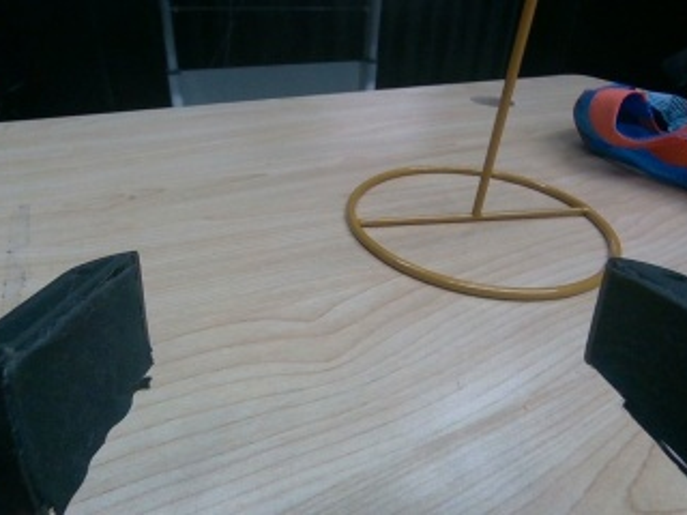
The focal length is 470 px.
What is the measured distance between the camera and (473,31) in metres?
2.450

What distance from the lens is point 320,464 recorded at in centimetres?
14.8

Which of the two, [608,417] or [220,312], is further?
[220,312]

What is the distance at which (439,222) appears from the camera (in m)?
0.288

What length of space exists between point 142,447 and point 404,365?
99 millimetres

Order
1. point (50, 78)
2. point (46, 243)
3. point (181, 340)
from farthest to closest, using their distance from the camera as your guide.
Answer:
point (50, 78) > point (46, 243) > point (181, 340)

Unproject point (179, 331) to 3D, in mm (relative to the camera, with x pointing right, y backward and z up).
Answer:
(-70, -196, -32)

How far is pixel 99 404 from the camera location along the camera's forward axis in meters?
0.071

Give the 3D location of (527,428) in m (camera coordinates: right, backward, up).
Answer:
(0.064, -0.165, -0.060)

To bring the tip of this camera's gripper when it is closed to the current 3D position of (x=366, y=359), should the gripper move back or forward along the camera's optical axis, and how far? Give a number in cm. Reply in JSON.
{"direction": "forward", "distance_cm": 7.5}

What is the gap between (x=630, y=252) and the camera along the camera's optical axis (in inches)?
10.69

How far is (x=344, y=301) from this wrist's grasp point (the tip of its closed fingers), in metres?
0.106

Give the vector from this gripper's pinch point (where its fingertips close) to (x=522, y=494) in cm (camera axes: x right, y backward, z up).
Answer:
(5.0, -3.0, -6.5)

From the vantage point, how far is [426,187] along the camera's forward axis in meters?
0.334

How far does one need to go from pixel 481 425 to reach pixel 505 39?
278.1 cm

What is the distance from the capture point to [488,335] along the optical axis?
0.205m

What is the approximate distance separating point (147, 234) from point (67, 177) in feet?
0.370

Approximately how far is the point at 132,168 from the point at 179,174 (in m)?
0.039

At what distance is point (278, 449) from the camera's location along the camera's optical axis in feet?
0.498

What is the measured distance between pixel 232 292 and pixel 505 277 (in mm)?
137

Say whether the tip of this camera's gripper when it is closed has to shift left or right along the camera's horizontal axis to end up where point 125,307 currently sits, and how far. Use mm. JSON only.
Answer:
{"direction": "left", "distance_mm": 42}

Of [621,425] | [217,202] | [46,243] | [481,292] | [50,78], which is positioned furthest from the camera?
[50,78]

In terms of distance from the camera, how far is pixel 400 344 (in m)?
0.197

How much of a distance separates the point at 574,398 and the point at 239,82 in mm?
1736

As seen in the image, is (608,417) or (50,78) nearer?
(608,417)

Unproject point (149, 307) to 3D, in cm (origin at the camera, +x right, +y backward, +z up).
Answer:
(-8.8, -20.8, -2.3)

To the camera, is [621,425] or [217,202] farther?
[217,202]
